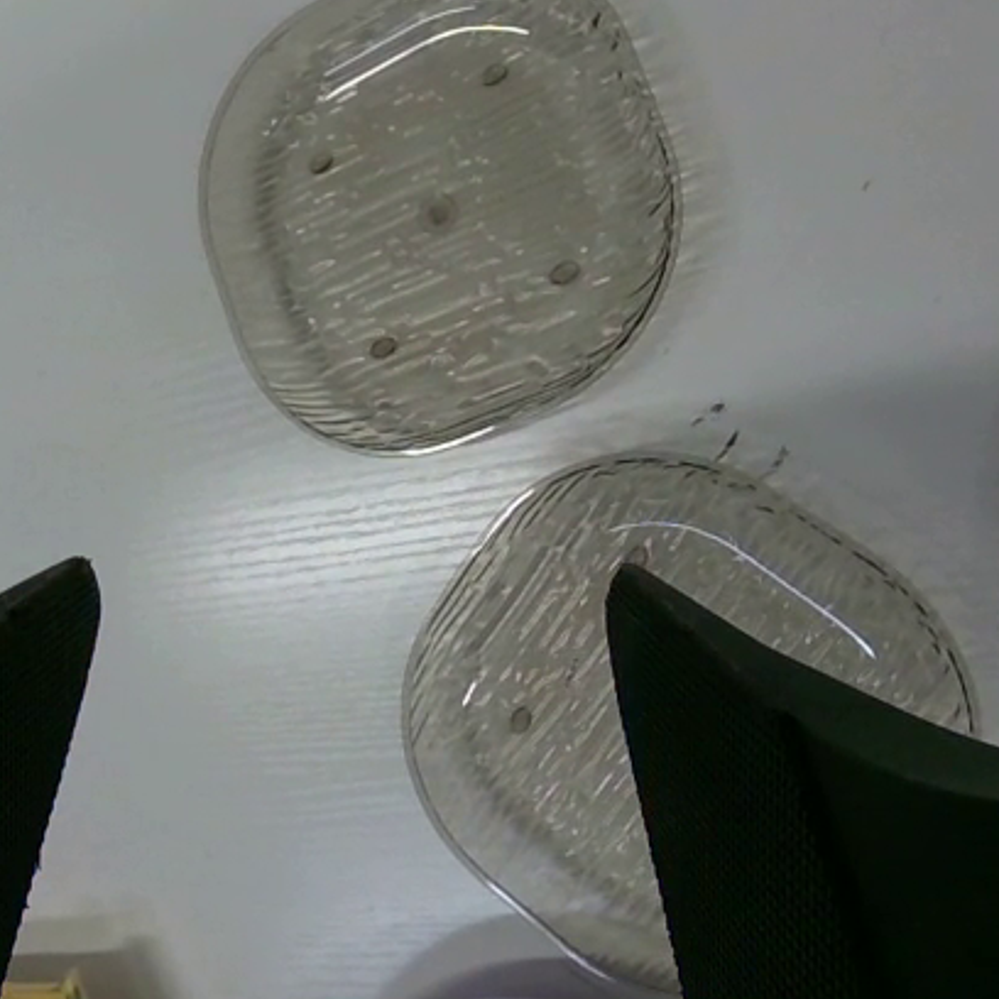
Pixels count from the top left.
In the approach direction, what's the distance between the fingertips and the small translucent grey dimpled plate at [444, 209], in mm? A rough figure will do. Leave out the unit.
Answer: 173
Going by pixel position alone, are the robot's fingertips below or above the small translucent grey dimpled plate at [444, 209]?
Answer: below
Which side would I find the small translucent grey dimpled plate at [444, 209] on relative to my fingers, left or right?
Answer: right
